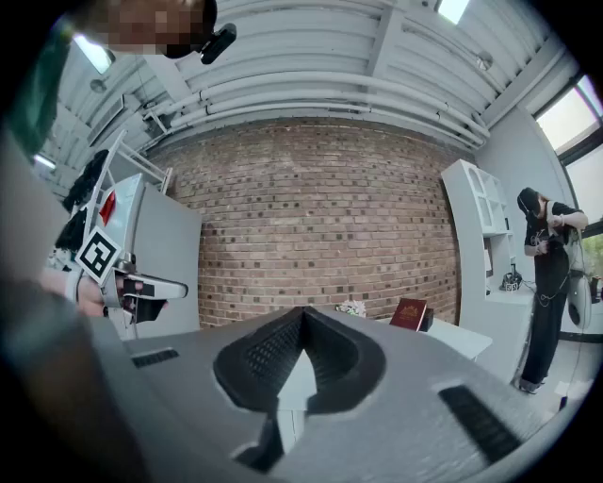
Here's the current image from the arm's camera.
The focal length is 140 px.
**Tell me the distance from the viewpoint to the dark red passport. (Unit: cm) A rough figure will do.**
59 cm.

